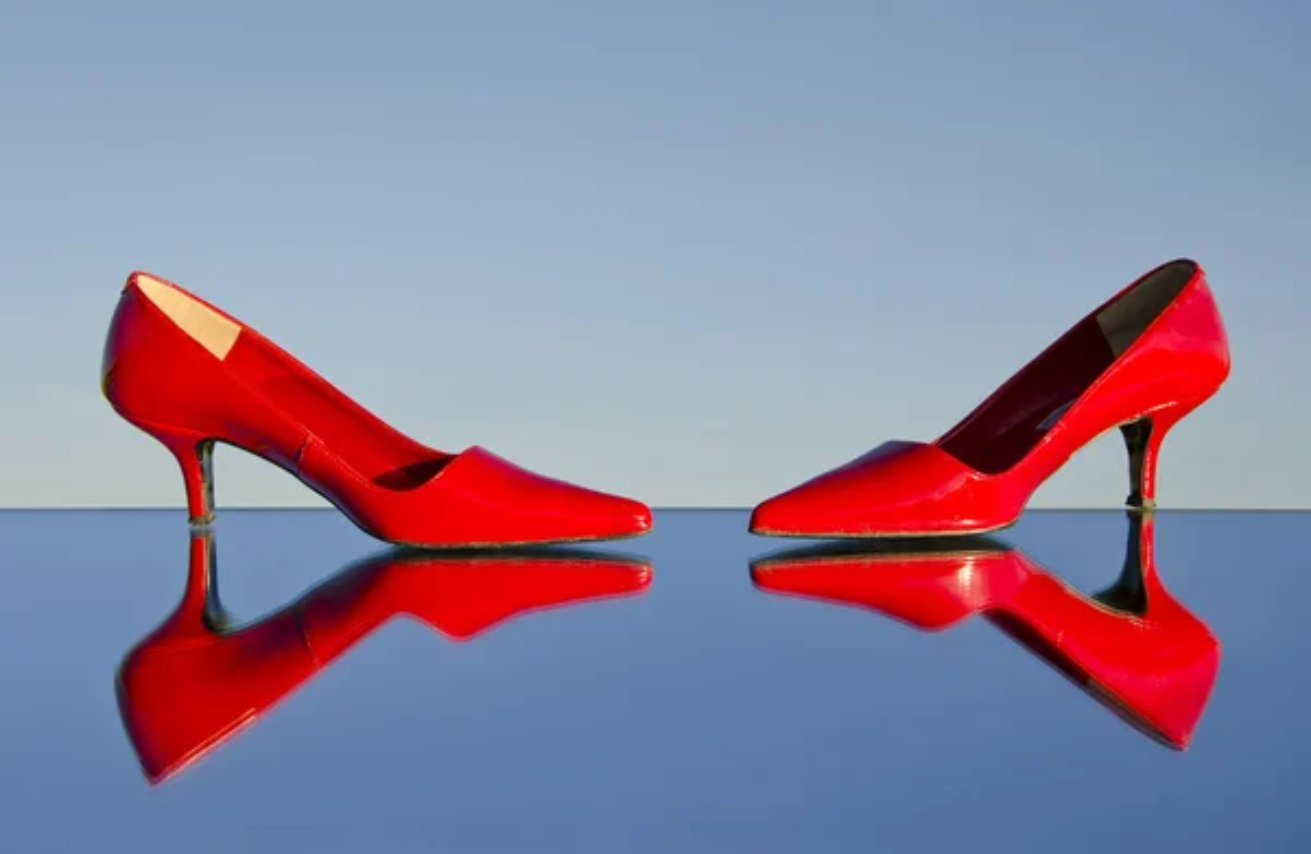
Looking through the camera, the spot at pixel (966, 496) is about eighty-three centimetres away.
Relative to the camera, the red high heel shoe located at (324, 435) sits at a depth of ninety-one centimetres.
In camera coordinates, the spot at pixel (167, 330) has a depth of eighty-six centimetres.
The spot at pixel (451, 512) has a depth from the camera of eighty-two centimetres.
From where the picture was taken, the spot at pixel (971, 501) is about eighty-four centimetres away.
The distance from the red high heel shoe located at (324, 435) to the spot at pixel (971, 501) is thirty centimetres.
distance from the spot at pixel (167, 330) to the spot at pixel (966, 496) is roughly thirty-six centimetres
